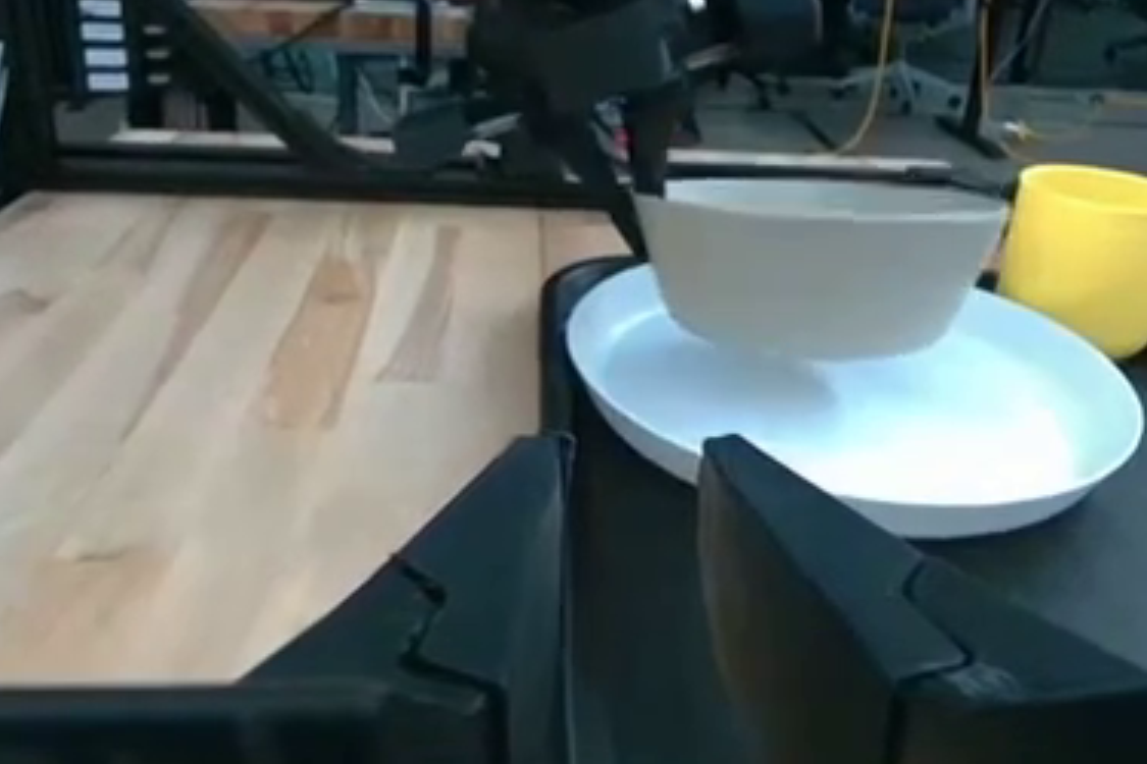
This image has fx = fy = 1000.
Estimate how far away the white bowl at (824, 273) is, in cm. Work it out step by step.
True size ~ 12.6 cm
Edge pixels: (656, 270), (980, 270)
Apparent size = 980 - 656 = 324 px
Depth = focal length * true size / apparent size = 1000 * 12.6 / 324 = 38.9 cm
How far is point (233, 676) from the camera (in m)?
0.302
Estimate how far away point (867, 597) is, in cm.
6.8
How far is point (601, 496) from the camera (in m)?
0.393
